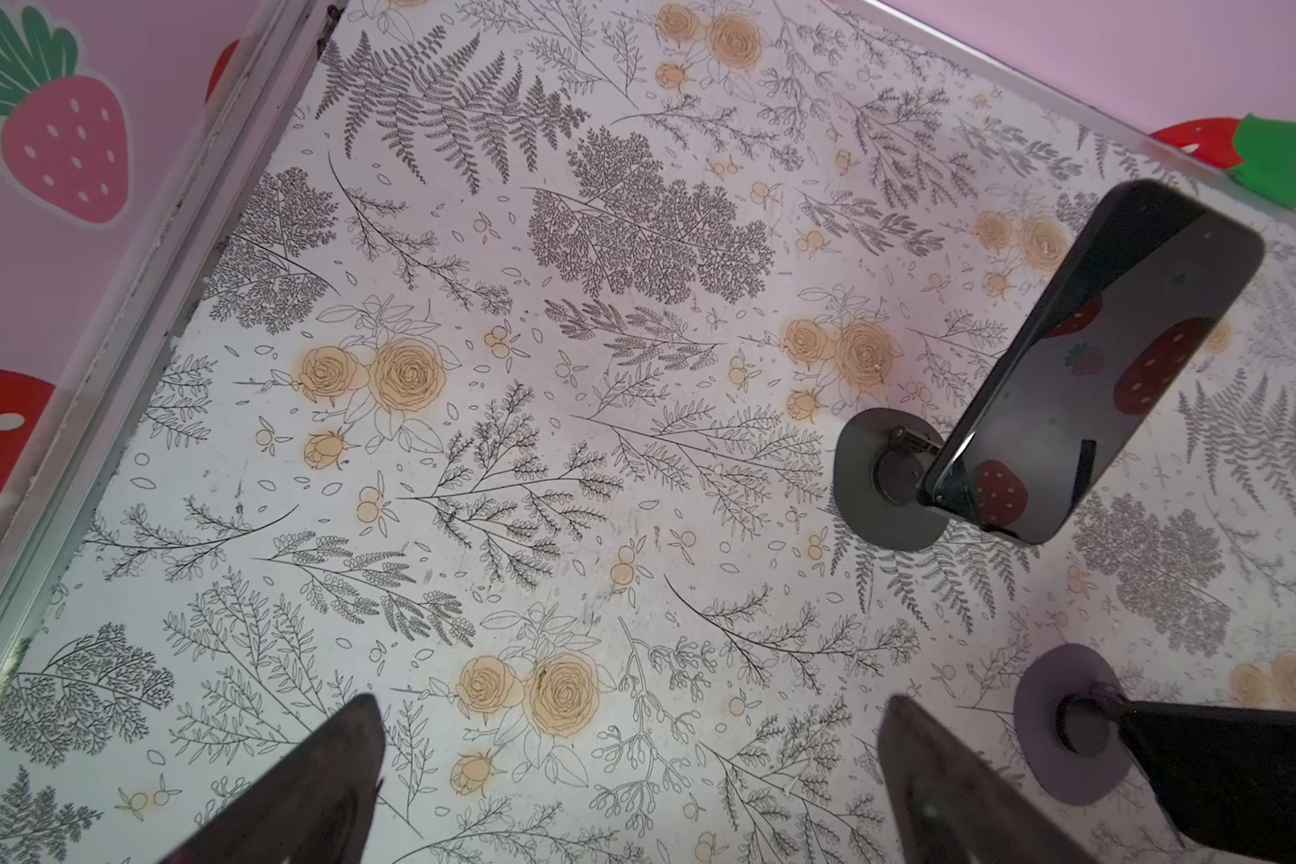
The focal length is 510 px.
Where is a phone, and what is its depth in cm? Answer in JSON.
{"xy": [1161, 264], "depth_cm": 20.2}
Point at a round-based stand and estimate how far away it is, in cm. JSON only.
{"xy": [1075, 752], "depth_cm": 29.9}
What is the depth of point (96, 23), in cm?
24.5
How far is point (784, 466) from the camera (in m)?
0.300
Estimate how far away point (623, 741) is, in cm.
26.4
